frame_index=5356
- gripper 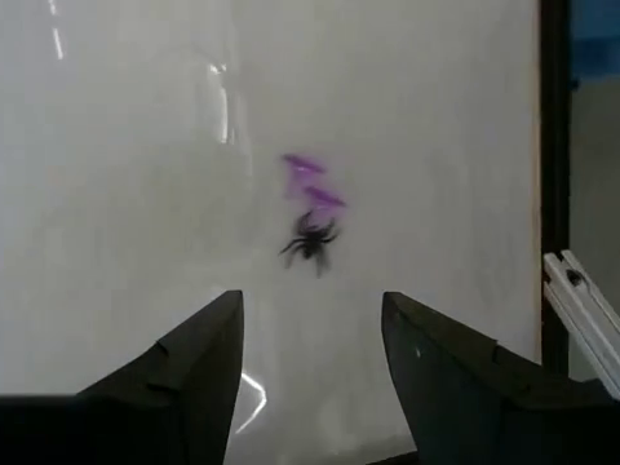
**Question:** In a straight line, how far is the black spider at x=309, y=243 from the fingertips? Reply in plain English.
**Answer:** Distance from the fingertips to the black spider at x=309, y=243: 117 millimeters.

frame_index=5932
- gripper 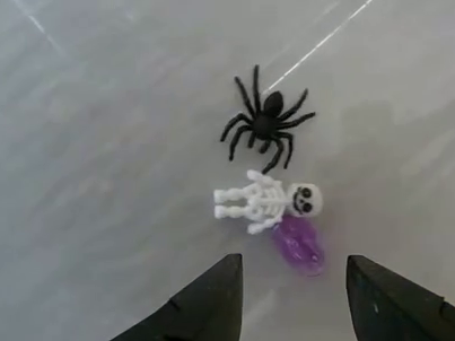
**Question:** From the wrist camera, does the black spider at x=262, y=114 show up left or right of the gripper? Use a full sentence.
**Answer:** Aligning the TCP with the black spider at x=262, y=114 requires a shift to the left.

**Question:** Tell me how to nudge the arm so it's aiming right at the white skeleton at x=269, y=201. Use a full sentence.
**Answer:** Centering the claw on the white skeleton at x=269, y=201 means moving it 8 millimeters to the left and 17 millimeters up.

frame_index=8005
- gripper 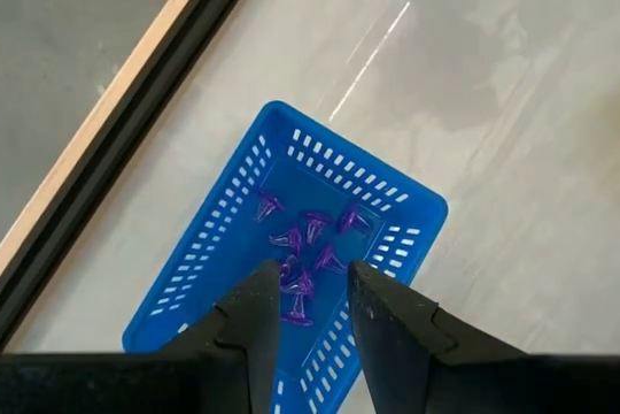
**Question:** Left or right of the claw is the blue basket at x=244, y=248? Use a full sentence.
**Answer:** Horizontally, the blue basket at x=244, y=248 is offset from the gripper to the left.

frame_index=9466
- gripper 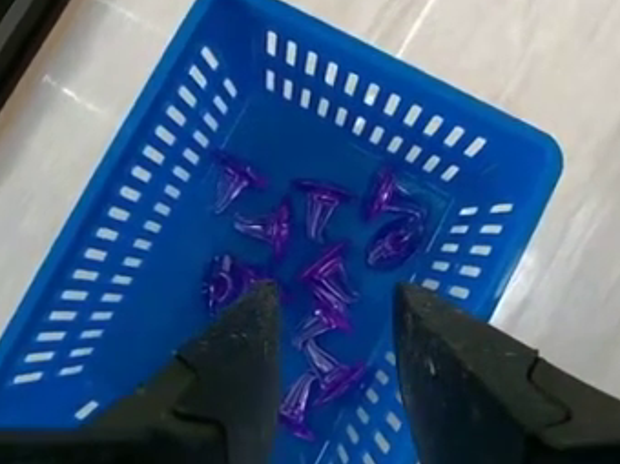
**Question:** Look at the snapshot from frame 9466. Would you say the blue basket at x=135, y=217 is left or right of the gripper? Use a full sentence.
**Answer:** With respect to the fingers, the blue basket at x=135, y=217 is located on the left.

